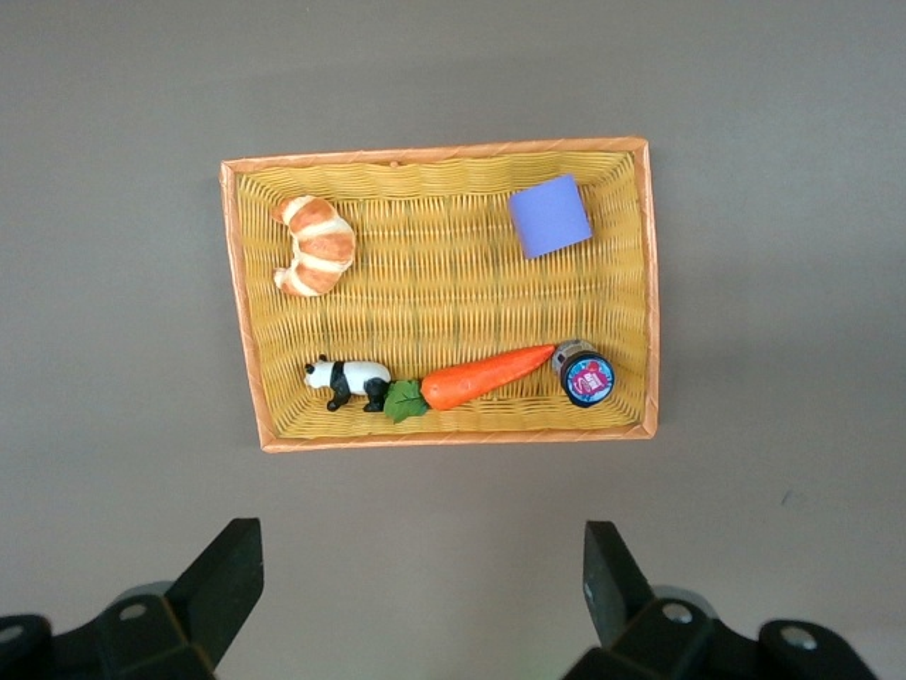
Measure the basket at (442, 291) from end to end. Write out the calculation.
Physical size ≈ 39.6 cm
Endpoints: (238, 309), (656, 285)
Apparent size = √((656 − 238)² + (309 − 285)²) = 419 px
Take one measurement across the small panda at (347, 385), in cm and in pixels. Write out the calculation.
Physical size ≈ 8.8 cm
Endpoints: (304, 380), (387, 390)
Apparent size = √((387 − 304)² + (390 − 380)²) = 84 px
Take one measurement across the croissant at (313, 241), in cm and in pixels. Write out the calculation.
Physical size ≈ 9.4 cm
Endpoints: (312, 197), (315, 295)
Apparent size = √((315 − 312)² + (295 − 197)²) = 98 px
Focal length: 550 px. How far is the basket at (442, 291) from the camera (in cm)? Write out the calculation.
Depth = focal length × physical size ÷ apparent size = 550 × 39.6 ÷ 419 = 52.0 cm
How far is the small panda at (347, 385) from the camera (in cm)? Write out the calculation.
Depth = focal length × physical size ÷ apparent size = 550 × 8.8 ÷ 84 = 57.6 cm
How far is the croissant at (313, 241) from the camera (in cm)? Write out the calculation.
Depth = focal length × physical size ÷ apparent size = 550 × 9.4 ÷ 98 = 52.8 cm
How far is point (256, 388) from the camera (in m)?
0.54
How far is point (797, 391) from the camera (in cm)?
58.9
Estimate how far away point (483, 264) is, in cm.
57.1
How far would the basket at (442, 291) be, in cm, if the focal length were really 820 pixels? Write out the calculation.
Depth = focal length × physical size ÷ apparent size = 820 × 39.6 ÷ 419 = 77.5 cm
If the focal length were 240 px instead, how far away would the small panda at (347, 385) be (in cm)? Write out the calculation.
Depth = focal length × physical size ÷ apparent size = 240 × 8.8 ÷ 84 = 25.1 cm
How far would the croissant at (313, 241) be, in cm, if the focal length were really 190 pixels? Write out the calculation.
Depth = focal length × physical size ÷ apparent size = 190 × 9.4 ÷ 98 = 18.2 cm
